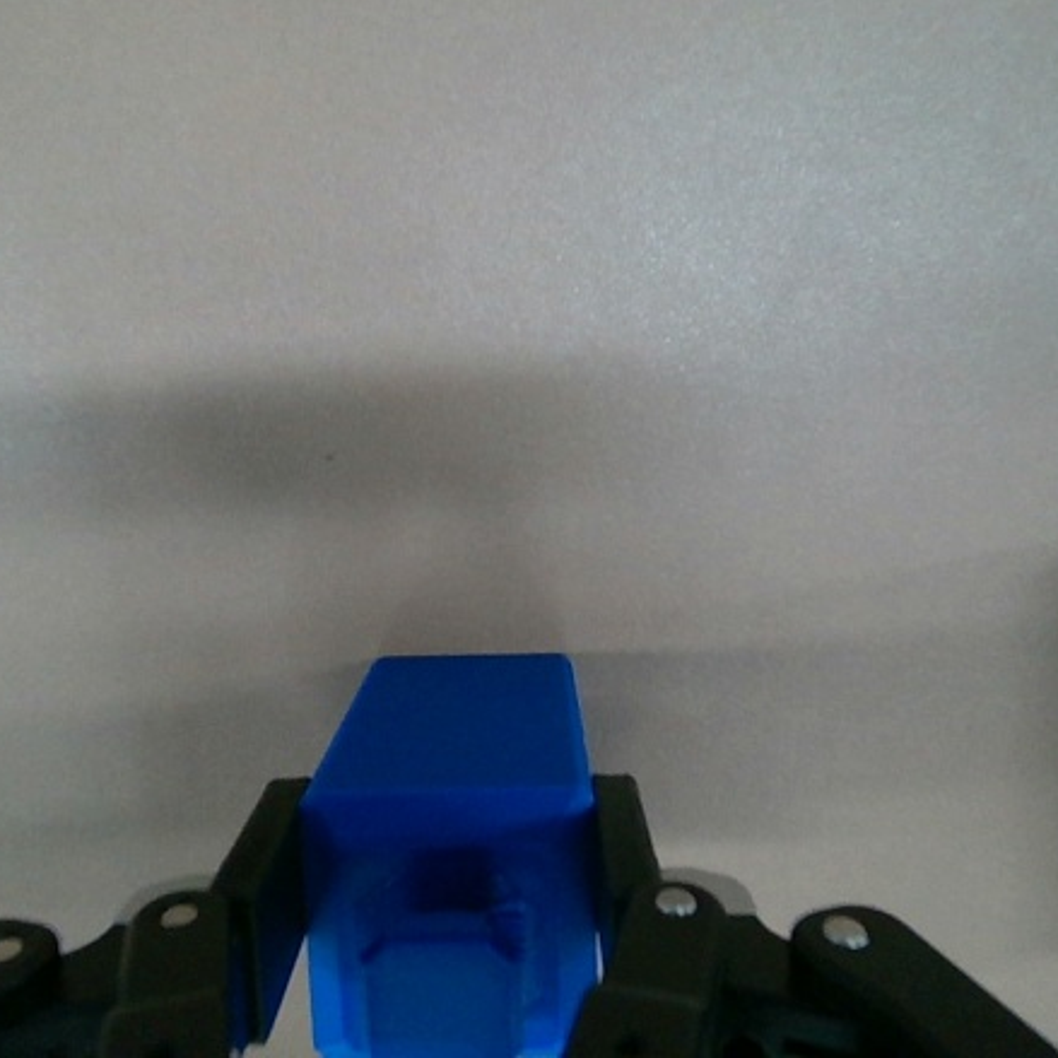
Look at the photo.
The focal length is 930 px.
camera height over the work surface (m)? 0.201 metres
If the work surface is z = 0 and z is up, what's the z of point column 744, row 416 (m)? 0.000 metres
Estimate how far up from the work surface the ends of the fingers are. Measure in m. 0.056 metres
